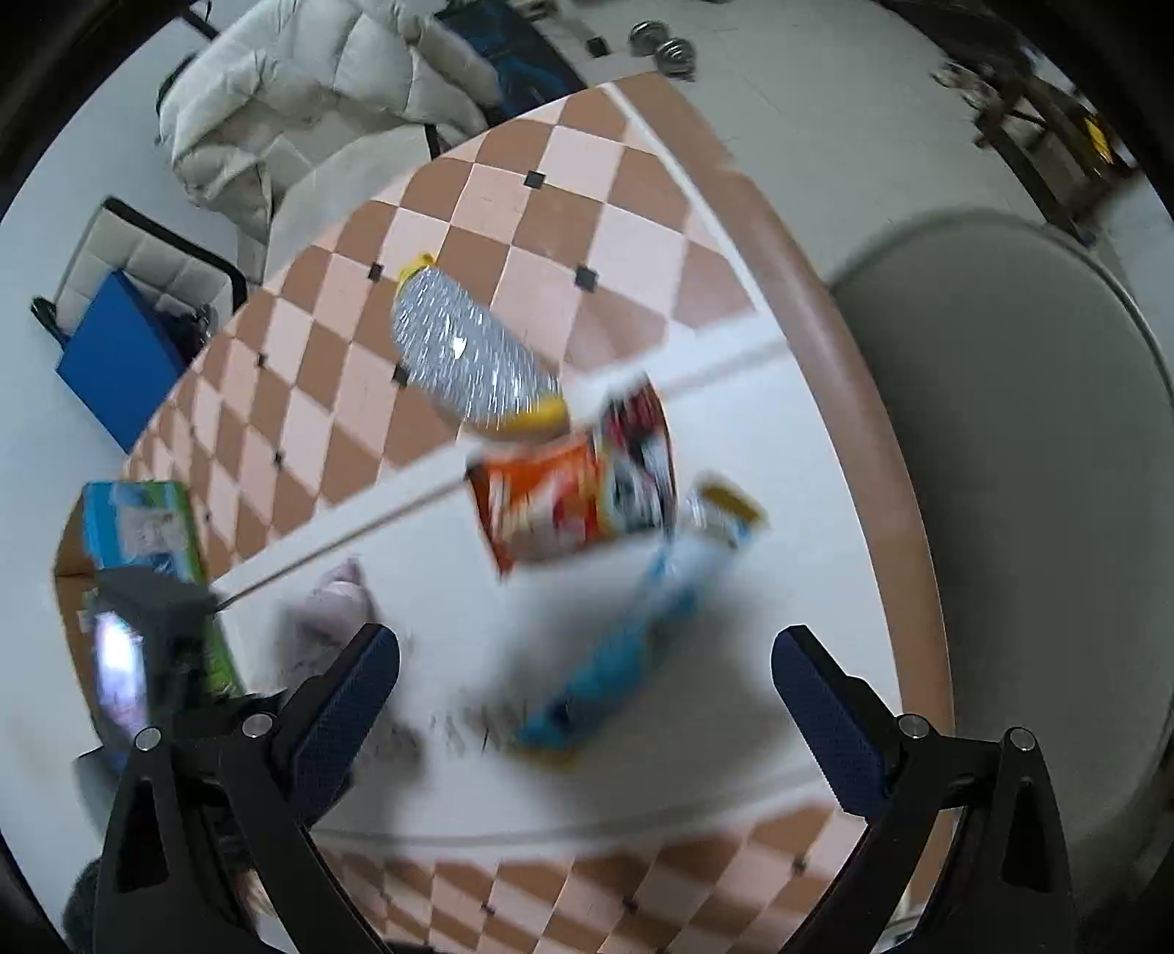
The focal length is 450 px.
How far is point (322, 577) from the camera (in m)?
0.263
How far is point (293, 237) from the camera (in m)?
0.643
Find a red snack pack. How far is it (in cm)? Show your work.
Position in the image: (596, 485)
Edges: (478, 507), (669, 449)
Size in pixels = sqrt((669 - 478)^2 + (507 - 449)^2) = 200 px
Physical size: about 8.4 cm
Depth = focal length * physical size / size in pixels = 450 * 8.4 / 200 = 18.9 cm
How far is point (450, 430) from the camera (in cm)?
24.1
